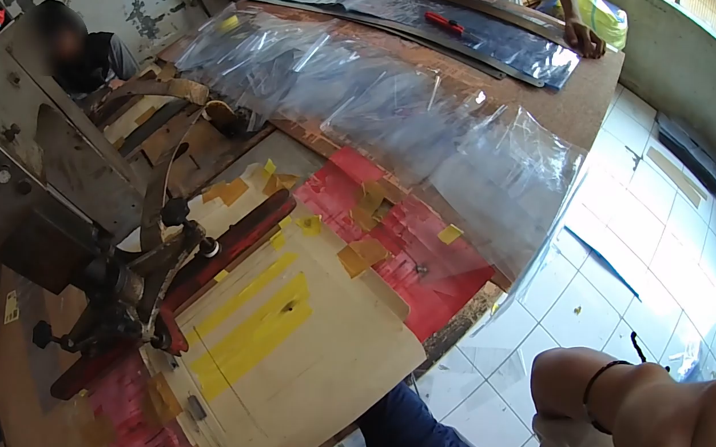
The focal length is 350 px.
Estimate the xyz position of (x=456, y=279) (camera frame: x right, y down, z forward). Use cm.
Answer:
(12.9, 7.0, 43.7)

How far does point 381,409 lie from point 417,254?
0.932 feet

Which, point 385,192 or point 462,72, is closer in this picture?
point 385,192

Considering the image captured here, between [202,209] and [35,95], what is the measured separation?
336 mm

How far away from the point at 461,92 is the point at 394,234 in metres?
0.306

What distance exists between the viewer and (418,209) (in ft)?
1.588

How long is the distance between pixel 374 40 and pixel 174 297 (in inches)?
25.73

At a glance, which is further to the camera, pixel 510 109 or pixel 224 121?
pixel 224 121

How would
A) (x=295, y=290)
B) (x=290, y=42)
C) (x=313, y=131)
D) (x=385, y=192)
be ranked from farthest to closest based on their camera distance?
(x=290, y=42)
(x=313, y=131)
(x=385, y=192)
(x=295, y=290)

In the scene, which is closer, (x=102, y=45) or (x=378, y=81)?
(x=378, y=81)

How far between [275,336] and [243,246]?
0.128 m

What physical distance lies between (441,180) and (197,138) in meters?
0.502

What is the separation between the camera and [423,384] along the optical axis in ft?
3.756

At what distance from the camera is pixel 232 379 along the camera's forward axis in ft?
1.305

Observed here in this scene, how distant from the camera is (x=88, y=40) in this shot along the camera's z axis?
2.588ft

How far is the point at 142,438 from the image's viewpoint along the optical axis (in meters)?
0.356

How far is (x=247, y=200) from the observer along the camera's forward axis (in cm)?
54.9

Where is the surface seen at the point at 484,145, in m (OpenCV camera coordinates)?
(0.199, -0.117, 0.512)

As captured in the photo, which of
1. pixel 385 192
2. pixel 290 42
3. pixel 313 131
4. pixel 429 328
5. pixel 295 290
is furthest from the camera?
pixel 290 42

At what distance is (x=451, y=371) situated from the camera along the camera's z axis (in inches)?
45.33

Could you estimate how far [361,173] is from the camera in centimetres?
53.3

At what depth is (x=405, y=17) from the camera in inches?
29.53

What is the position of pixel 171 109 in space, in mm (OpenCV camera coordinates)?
(-448, -287, 746)
